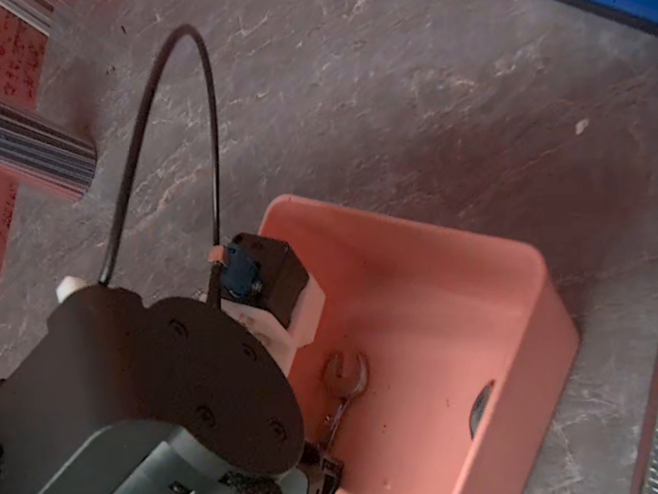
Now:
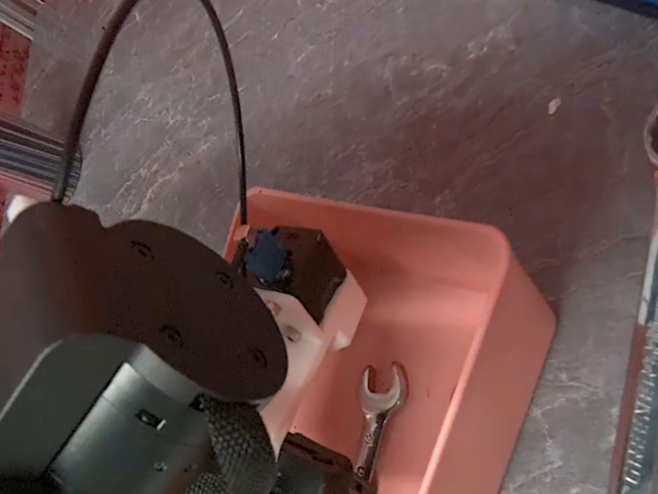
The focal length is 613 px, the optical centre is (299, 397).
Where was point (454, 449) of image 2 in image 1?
[483, 461]
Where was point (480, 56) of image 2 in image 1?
[508, 74]
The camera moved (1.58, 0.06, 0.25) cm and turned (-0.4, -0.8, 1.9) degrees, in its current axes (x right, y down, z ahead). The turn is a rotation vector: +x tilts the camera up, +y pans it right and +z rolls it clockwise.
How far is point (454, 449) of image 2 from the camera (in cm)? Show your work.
Same point in image 1: (483, 461)
Lens distortion: small
With the camera's turn undone = (483, 461) rotated by (0.4, 0.8, -1.9) degrees = (494, 451)
Shift in x = 494 - 454 = 40 px
Pixels from centre = 494 - 299 = 195 px
Depth = (focal length * move right - pixels from centre * move ahead) / shift = (613 * 1.58 - 195 * 0.25) / 40 = (968.54 - 48.75) / 40 = 919.79 / 40 = 23.0 cm
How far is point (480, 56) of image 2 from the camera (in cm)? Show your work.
Same point in image 1: (508, 74)
Lens distortion: small, but non-square pixels can throw off triangulation
Depth ~ 33.5 cm
